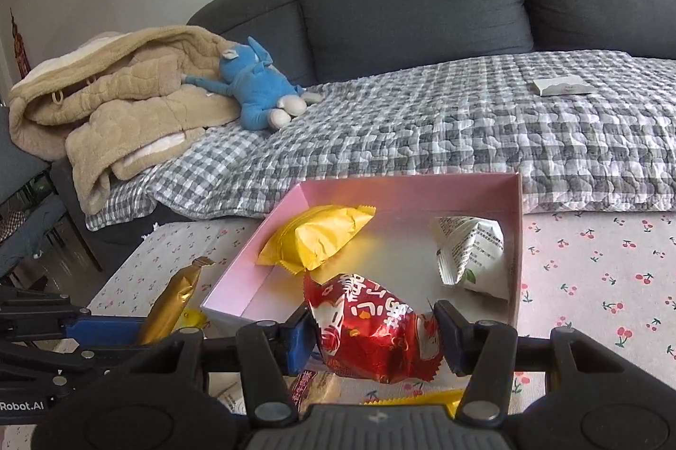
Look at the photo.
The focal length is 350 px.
| the white triangular packet at x=472, y=253 width (real) | 0.054 m |
| nearest to cam (the red foil packet at x=375, y=331|the yellow packet at x=323, y=238) | the red foil packet |
| nearer of the checked blanket at x=474, y=127 and the blue plush at x=259, y=87 | the checked blanket |
| farther one between the gold snack bar at x=173, y=305 and the pink box at x=518, y=236 | the pink box |
